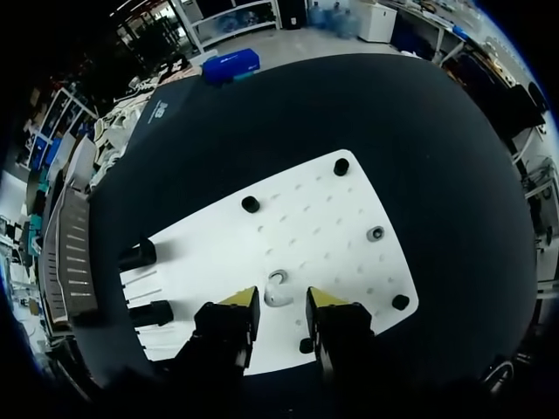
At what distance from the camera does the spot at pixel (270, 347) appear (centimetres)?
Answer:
12.4cm.
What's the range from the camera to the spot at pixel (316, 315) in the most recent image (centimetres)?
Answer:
10.0cm.
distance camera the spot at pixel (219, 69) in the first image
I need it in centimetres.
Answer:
74.3cm.
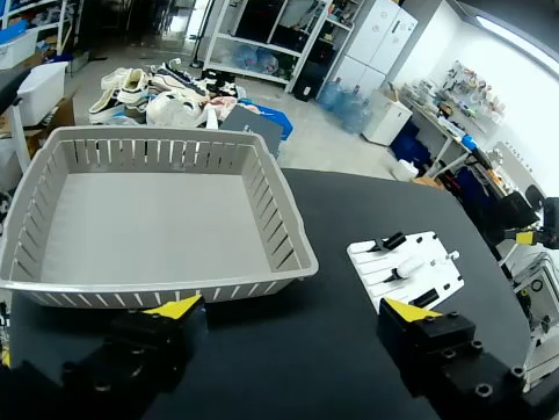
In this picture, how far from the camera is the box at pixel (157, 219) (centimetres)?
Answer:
30.2cm.
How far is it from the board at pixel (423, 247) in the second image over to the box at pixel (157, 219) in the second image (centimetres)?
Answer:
50.4cm.
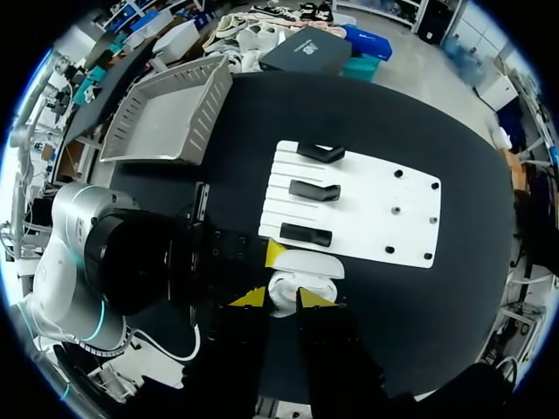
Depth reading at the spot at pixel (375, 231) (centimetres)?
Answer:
25.1cm.
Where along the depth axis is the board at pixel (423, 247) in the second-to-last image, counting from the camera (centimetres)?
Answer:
45.7cm.
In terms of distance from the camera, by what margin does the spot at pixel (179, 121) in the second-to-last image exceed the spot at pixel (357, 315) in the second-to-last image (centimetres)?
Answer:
43.2cm.
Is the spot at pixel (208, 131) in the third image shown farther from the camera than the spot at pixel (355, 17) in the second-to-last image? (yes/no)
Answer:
No.
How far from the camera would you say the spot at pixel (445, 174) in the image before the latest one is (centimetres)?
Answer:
245.1cm.
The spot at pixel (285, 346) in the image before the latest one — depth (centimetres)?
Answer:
24.9cm.
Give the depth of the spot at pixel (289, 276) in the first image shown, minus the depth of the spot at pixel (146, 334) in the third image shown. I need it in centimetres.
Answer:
-16.8cm.
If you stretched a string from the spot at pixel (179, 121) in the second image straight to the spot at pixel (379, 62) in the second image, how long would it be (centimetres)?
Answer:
327.2cm.
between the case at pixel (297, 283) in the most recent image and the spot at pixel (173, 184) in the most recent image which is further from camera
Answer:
The spot at pixel (173, 184) in the most recent image.
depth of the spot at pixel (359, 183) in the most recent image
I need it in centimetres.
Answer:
25.9cm.
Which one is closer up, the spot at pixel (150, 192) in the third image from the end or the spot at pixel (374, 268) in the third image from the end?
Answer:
The spot at pixel (374, 268) in the third image from the end.
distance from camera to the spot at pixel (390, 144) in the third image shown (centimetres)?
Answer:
26.2cm.
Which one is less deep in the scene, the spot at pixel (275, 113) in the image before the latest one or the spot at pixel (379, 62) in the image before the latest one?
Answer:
The spot at pixel (275, 113) in the image before the latest one.
